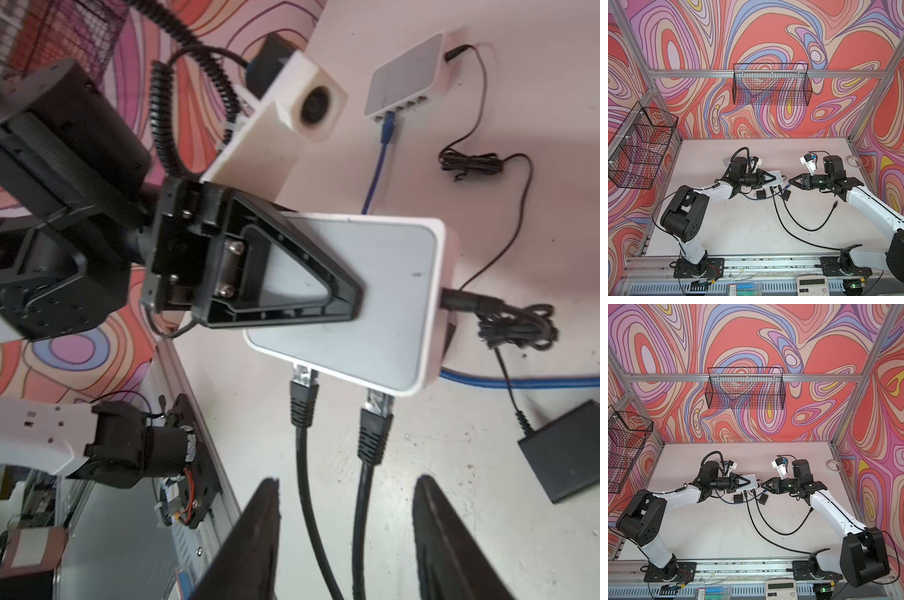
Operator: how much further back is the point at (367, 183) compared to the point at (528, 208)
In meters, please. Answer in JSON.
Robot: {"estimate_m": 0.160}
Operator: How far does the black power adapter located at (579, 448) lie from the point of view of this shot? In meters, please. Answer in JSON.
Robot: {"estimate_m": 0.180}
Operator: How much extra depth does the point at (204, 302) have over the point at (267, 575)? In meters, please. Answer in JSON.
Robot: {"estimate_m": 0.105}
Operator: Can you see whether the point at (79, 296) or the point at (441, 14) is farther from the camera? Answer in JSON.
Robot: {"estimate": "point at (441, 14)"}
Operator: Compute the norm of the vector from the point at (441, 14) to the black power adapter located at (579, 448). In meters, please. Answer in JSON.
Robot: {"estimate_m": 0.450}
Operator: what is distance of the point at (543, 106) to the camera
In meters, please. Answer in JSON.
Robot: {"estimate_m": 0.272}
